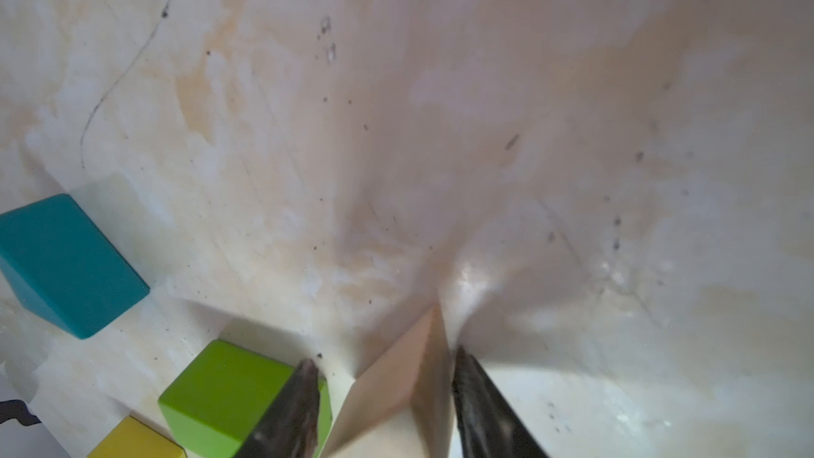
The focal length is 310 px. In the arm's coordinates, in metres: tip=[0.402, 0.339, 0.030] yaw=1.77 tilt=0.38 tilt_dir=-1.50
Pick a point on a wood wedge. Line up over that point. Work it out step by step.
Wood wedge: pixel (399, 403)
Going straight down, the gripper lands at: (388, 376)
Gap right in the image ≈ 0.008 m
Gap up in the image ≈ 0.010 m, ignoring height (the point only appears below the landing spot because of the viewpoint)
Image right, in the arm's axes = (cos(yaw), sin(yaw)) = (cos(1.77), sin(1.77)) = (-0.198, 0.980)
Image up, in the arm's axes = (-sin(yaw), cos(yaw)) = (-0.980, -0.198)
Move = gap right · image right + gap up · image up = 0.008 · (-0.198, 0.980) + 0.010 · (-0.980, -0.198) = (-0.011, 0.006) m
New position = tip + move = (0.402, 0.339) + (-0.011, 0.006) = (0.391, 0.345) m
Length of the move = √((-0.011)² + 0.006²) = 0.013 m
Lined up before moving (within 0.02 m)? 0.013 < 0.02, so yes
